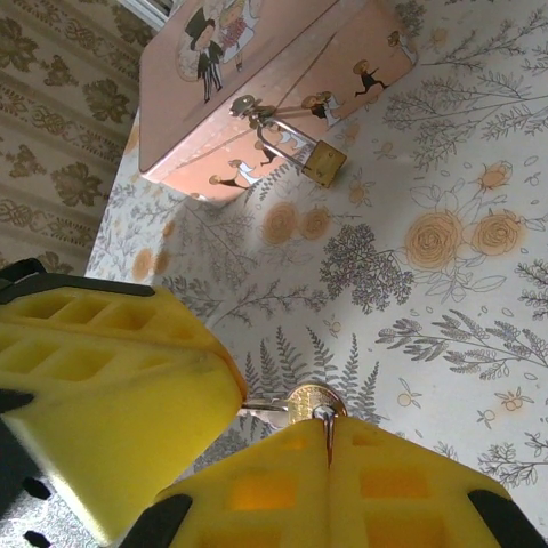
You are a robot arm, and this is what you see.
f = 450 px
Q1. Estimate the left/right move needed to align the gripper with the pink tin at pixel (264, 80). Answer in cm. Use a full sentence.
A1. In the left-right direction, the pink tin at pixel (264, 80) is displaced from the claw by 4.3 cm left.

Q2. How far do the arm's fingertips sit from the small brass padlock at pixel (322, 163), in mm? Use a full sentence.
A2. The Euclidean distance from the gripper fingertips to the small brass padlock at pixel (322, 163) is 277 mm.

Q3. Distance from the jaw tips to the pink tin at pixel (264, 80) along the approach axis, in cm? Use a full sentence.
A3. The forward distance from the fingertips along the tool axis to the pink tin at pixel (264, 80) is 27.7 cm.

